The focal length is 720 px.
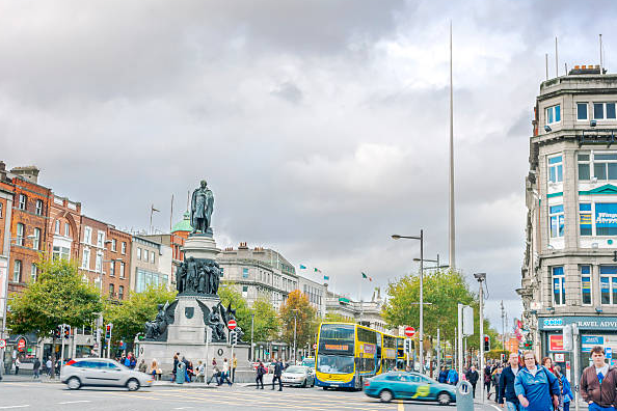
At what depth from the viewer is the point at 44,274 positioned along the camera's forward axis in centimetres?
5392

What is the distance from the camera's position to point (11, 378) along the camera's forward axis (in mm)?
45560

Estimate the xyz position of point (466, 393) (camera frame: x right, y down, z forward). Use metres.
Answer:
(3.14, 3.74, 14.29)

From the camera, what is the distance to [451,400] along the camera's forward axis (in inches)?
1277

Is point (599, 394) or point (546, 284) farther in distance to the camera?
point (546, 284)

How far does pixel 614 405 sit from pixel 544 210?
37.0 metres

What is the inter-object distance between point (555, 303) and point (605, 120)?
12117 millimetres

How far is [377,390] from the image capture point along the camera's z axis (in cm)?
3268

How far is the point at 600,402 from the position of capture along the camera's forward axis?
1235 centimetres

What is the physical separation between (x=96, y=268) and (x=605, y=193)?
175 feet

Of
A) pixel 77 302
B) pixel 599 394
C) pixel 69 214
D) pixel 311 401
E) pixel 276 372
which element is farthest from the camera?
pixel 69 214

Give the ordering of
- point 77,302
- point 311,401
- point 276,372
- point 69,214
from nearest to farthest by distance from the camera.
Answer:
point 311,401 < point 276,372 < point 77,302 < point 69,214

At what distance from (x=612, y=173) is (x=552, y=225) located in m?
4.91

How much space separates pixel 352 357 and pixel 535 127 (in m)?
32.5

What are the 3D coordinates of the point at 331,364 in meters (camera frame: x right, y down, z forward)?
(1.34, 9.18, 41.43)

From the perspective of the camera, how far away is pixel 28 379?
4519cm

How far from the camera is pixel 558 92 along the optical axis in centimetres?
4684

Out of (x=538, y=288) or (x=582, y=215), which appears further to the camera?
(x=538, y=288)

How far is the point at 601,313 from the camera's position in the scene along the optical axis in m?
43.9

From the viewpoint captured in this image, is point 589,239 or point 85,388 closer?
point 85,388

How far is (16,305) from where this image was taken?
5395 centimetres

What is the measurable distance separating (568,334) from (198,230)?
28871mm

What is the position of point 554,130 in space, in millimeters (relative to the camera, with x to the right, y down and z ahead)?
(16175, -4958, 47439)
